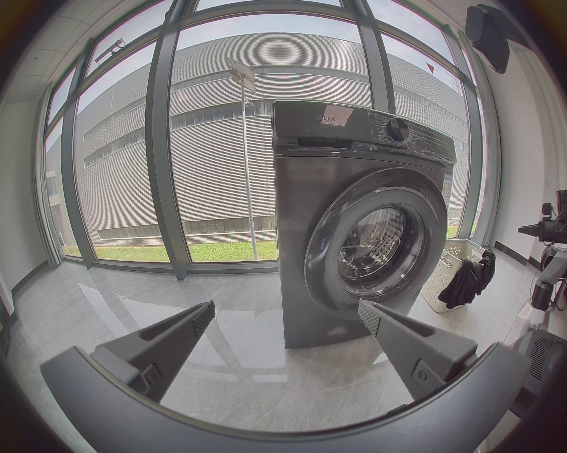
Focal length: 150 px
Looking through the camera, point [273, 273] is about 108.4 cm away.
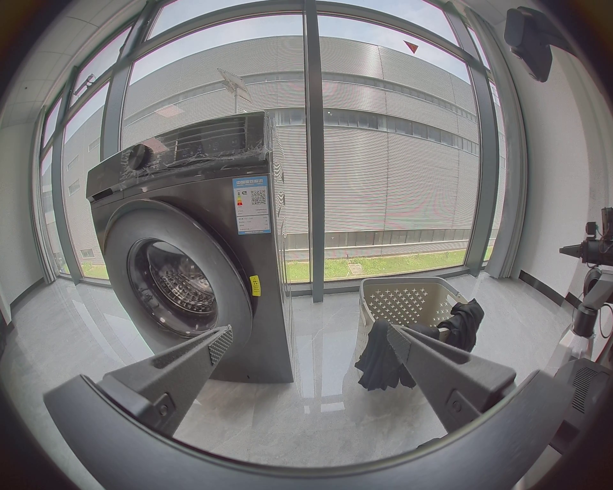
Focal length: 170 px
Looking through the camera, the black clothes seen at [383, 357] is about 35.1 cm away.
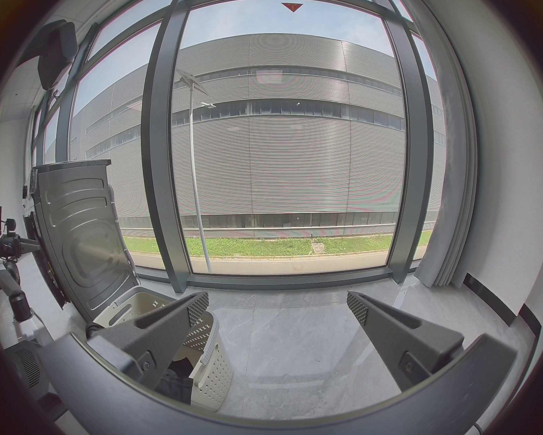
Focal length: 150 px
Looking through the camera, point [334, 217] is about 83.0 cm away.
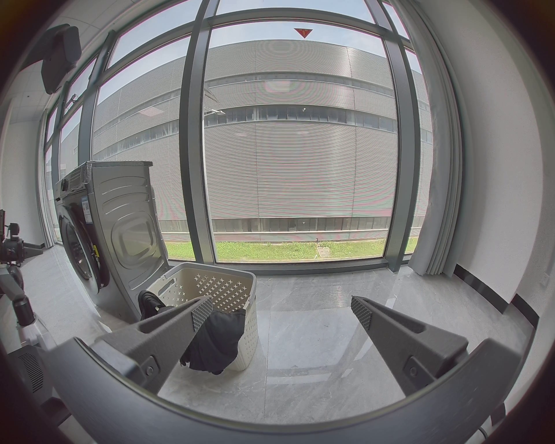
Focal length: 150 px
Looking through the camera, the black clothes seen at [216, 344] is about 28.6 cm away.
